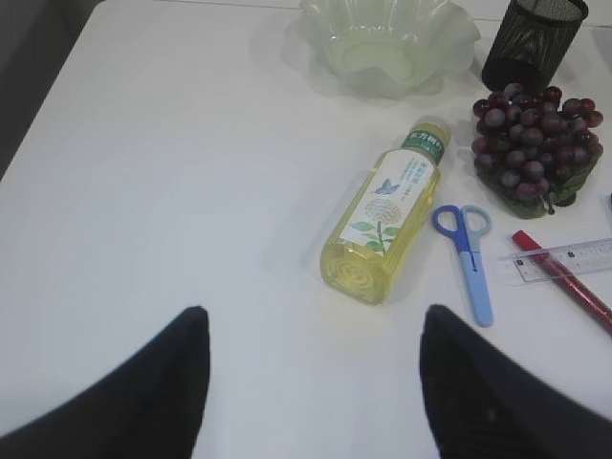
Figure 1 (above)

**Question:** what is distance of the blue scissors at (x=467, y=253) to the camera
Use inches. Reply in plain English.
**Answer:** From the look of it, the blue scissors at (x=467, y=253) are 16.5 inches from the camera.

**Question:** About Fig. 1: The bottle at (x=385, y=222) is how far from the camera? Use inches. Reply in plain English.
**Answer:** From the lens, the bottle at (x=385, y=222) is about 14.5 inches away.

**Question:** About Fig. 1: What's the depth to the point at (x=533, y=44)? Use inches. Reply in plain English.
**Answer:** The distance from the camera to the point at (x=533, y=44) comes out to 20.4 inches.

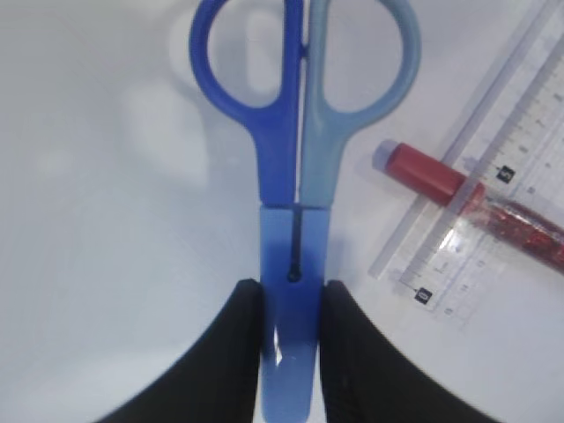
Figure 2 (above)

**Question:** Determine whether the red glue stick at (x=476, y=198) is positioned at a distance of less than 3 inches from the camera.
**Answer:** no

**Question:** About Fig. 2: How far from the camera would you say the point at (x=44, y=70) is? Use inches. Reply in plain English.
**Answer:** Looking through the camera, the point at (x=44, y=70) is about 5.9 inches away.

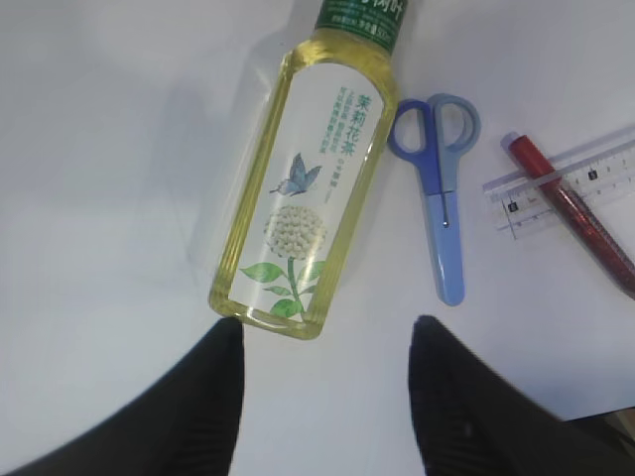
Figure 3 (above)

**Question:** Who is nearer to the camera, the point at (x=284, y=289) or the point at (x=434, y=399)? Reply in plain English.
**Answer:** Of the two, the point at (x=284, y=289) and the point at (x=434, y=399), the one nearest the camera is the point at (x=434, y=399).

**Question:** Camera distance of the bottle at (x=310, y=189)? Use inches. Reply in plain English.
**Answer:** Looking through the camera, the bottle at (x=310, y=189) is about 8.7 inches away.

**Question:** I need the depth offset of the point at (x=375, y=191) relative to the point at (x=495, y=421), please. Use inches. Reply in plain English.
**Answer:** The front-to-back separation from the point at (x=495, y=421) back to the point at (x=375, y=191) is 8.4 inches.

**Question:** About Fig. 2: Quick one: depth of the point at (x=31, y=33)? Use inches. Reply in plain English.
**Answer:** From where the picture was taken, the point at (x=31, y=33) is about 5.9 inches away.

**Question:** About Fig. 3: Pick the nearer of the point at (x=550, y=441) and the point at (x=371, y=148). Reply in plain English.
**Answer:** Looking at the point at (x=550, y=441) and the point at (x=371, y=148), what sits nearer the lens is the point at (x=550, y=441).

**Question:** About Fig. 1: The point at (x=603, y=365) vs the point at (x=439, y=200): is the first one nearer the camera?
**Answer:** yes

